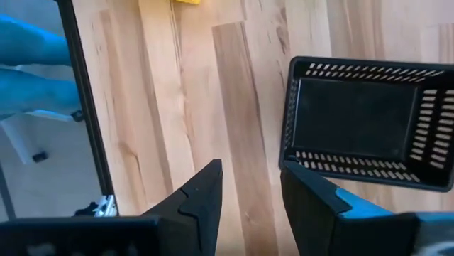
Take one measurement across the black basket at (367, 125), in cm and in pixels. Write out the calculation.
True size ≈ 11.0 cm
Edge pixels: (365, 181), (372, 61)
Size in the image = √((372 - 365)² + (181 - 61)²) = 120 px
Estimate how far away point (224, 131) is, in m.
0.29
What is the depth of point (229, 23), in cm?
27.0
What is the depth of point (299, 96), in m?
0.27
